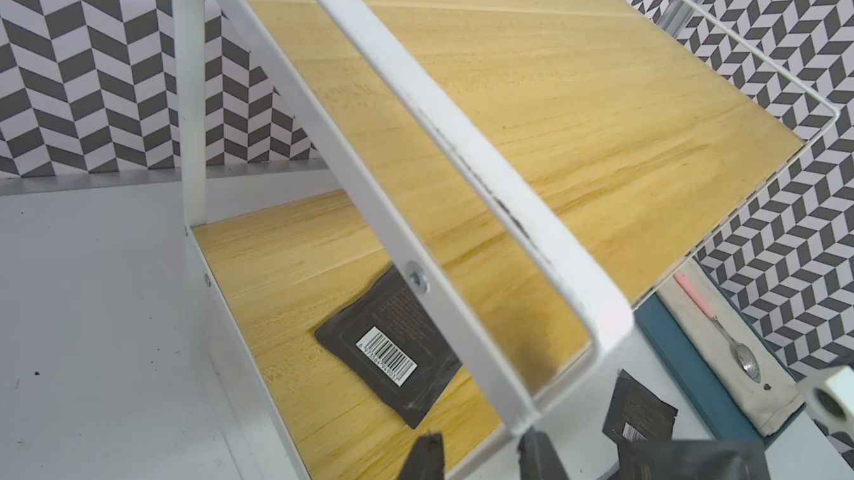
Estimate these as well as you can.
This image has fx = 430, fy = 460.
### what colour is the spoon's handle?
pink

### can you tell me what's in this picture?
a tilted view of a two-level shelf with wooden boards and a white metal frame, with dark packets on and beside it, a spoon on a folded cloth, and a zigzag-patterned wall behind.

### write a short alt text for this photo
a dark packet with a barcode label on the lower board of a white-framed wooden shelf.

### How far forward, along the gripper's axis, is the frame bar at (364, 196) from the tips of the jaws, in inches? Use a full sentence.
The approach depth from the fingertips to the frame bar at (364, 196) is about 1.5 inches.

